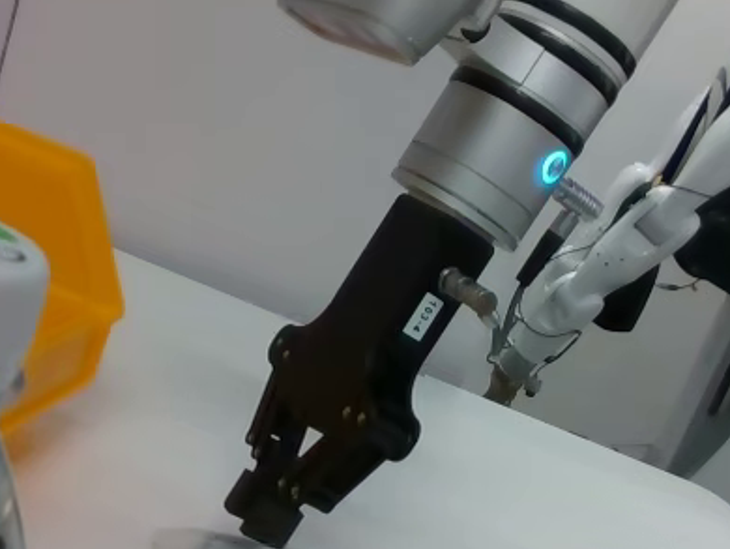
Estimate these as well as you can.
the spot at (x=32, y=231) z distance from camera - 51.1 cm
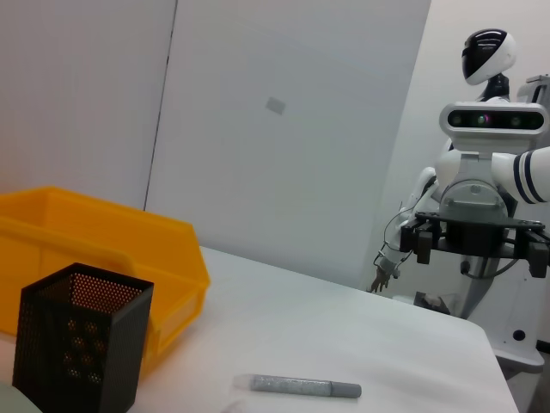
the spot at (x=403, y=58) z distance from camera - 82.9 cm
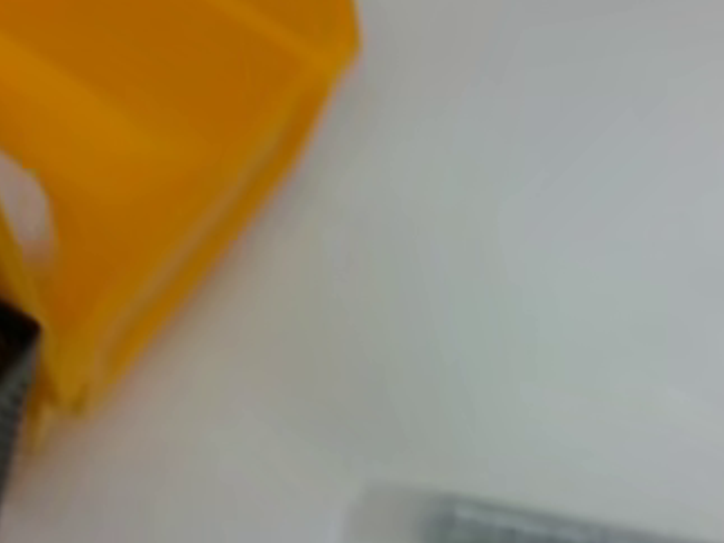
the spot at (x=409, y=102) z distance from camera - 45.2 cm
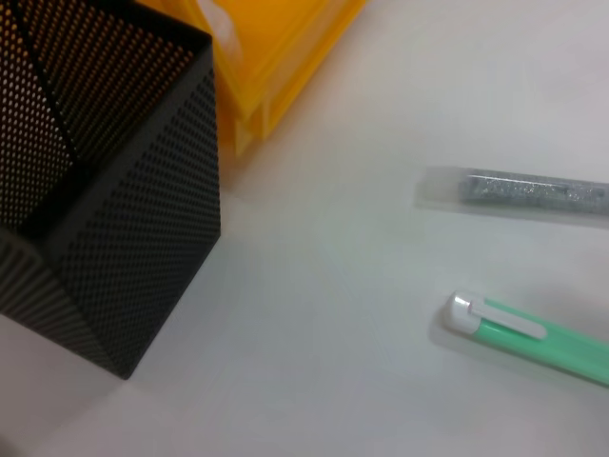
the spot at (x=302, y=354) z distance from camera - 23.1 cm
